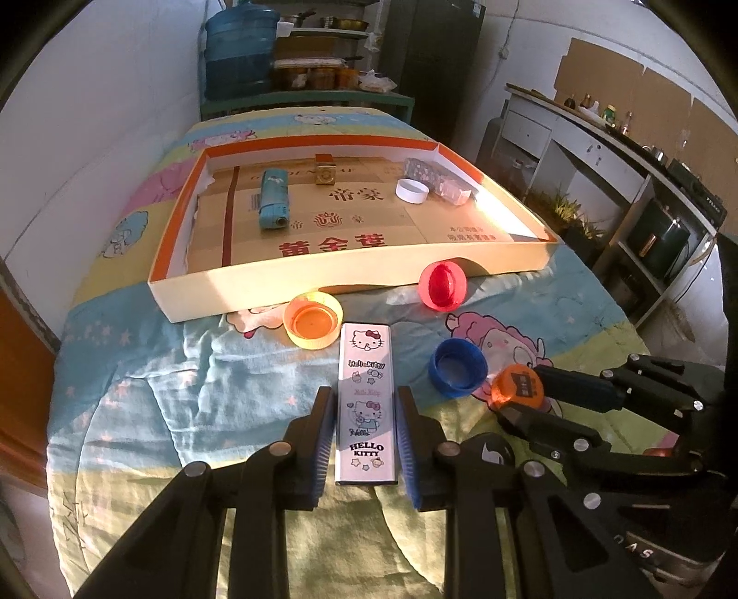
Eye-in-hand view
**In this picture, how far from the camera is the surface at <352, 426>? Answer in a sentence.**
In this image, the depth of the surface at <352, 426> is roughly 0.11 metres.

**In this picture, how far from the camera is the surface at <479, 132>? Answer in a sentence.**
In this image, the depth of the surface at <479, 132> is roughly 1.74 metres.

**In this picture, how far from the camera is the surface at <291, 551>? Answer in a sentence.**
In this image, the depth of the surface at <291, 551> is roughly 0.08 metres.

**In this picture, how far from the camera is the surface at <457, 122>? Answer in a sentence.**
In this image, the depth of the surface at <457, 122> is roughly 1.81 metres.

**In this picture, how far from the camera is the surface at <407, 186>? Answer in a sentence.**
In this image, the depth of the surface at <407, 186> is roughly 0.25 metres.

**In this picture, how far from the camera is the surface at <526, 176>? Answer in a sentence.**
In this image, the depth of the surface at <526, 176> is roughly 1.20 metres.

